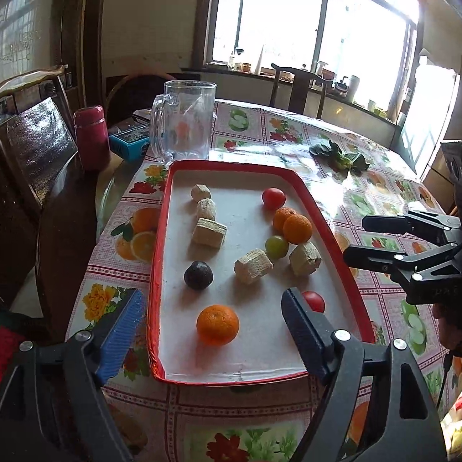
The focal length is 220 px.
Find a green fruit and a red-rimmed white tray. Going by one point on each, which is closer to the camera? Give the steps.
Green fruit: pixel (275, 245), depth ≈ 23.9 cm
Red-rimmed white tray: pixel (261, 354), depth ≈ 17.1 cm
Depths: 17.1 < 23.9
Closer: red-rimmed white tray
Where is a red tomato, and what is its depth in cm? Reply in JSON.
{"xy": [273, 197], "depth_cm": 29.4}
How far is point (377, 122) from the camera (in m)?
1.311
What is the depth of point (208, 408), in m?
0.136
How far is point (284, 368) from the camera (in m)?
0.162
